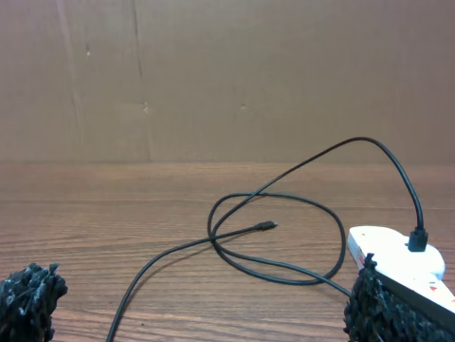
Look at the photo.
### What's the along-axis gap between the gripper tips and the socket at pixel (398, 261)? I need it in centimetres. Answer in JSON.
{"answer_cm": 15.3}

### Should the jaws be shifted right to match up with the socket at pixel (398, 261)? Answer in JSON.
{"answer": true}

